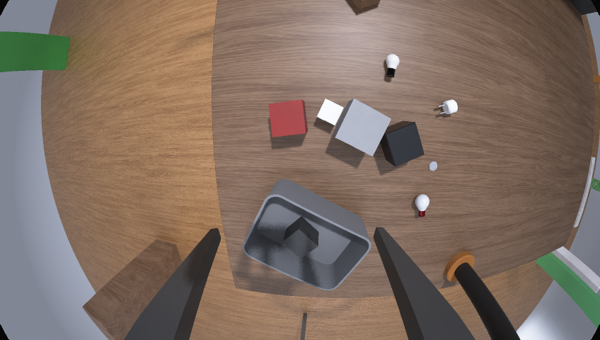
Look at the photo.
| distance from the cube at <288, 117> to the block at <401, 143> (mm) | 176 |
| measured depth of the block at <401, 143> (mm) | 292 |
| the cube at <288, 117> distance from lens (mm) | 303 |
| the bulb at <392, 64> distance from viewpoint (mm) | 293 |
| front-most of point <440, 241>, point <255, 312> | point <440, 241> |
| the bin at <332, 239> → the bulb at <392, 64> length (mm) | 342 |
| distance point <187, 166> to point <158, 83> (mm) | 652 |
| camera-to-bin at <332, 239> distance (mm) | 402 |
